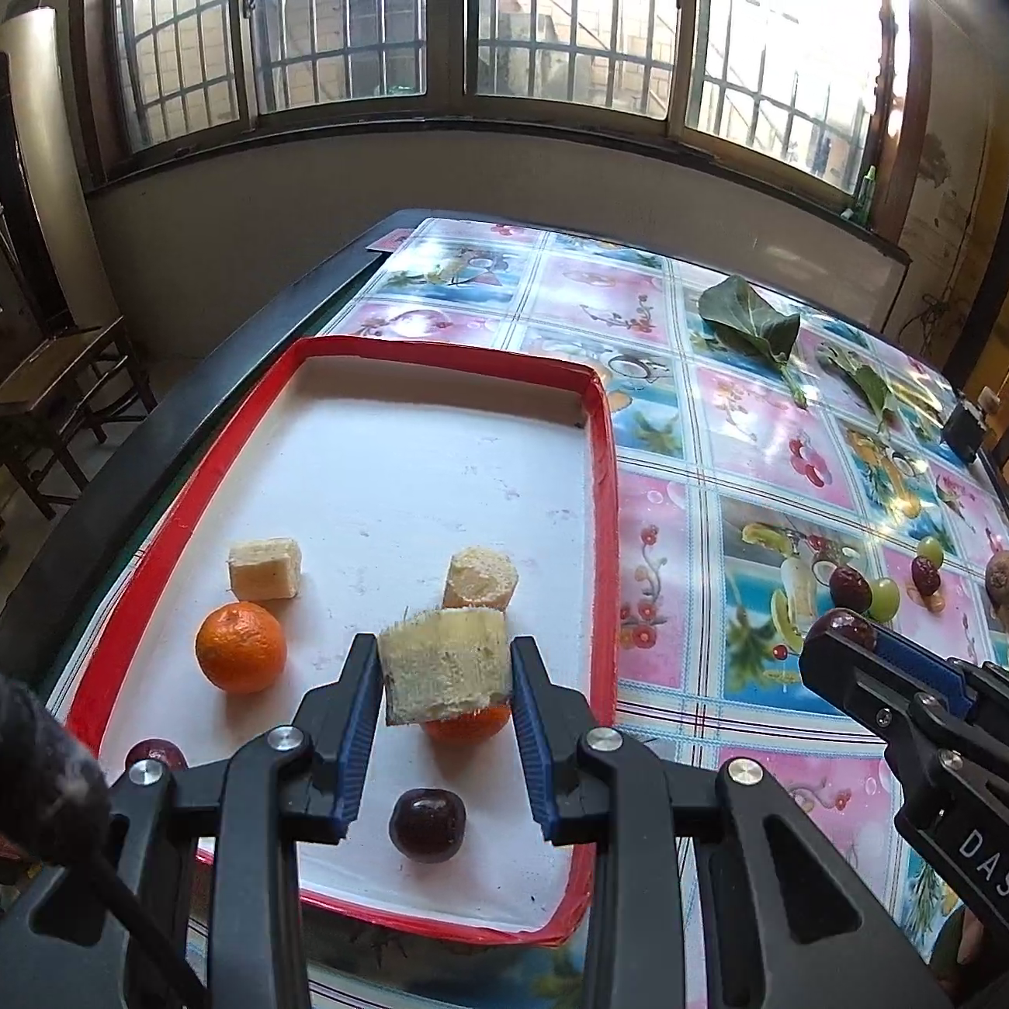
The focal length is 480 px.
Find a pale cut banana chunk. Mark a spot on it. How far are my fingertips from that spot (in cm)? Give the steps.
Where the fingertips would meet: pixel (444, 649), depth ≈ 13.1 cm
Pale cut banana chunk: pixel (443, 660), depth ≈ 10.3 cm
Ahead = object depth - fingertip depth = 10.3 - 13.1 = -2.8 cm
Right of the fingertips ≈ 0.0 cm
Down from the fingertips ≈ -0.5 cm
Distance = sqrt(ahead^2 + right^2 + down^2) = sqrt((-2.8)^2 + 0.0^2 + (-0.5)^2) = 2.8 cm
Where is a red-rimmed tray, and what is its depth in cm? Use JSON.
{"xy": [383, 453], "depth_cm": 26.7}
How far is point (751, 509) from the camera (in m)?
0.245
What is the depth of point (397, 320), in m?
0.372
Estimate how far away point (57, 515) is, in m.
1.188
